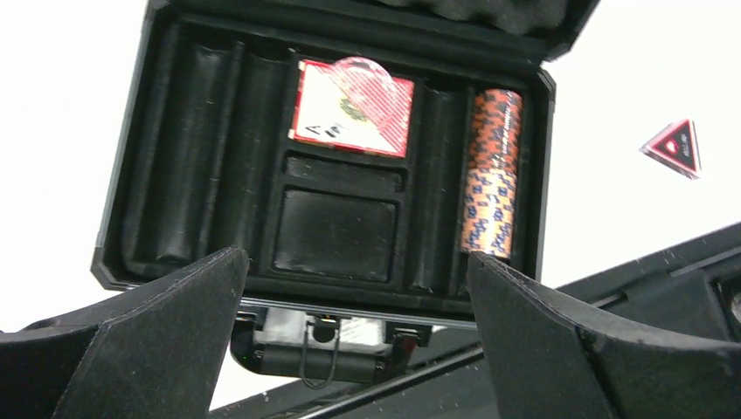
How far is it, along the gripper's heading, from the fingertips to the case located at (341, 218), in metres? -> That'd be 0.115 m.
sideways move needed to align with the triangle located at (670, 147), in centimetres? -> Should be 30.9 cm right.
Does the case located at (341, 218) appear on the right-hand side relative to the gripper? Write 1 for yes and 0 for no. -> 0
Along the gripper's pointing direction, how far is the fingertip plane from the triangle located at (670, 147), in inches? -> Looks like 8.4 in.
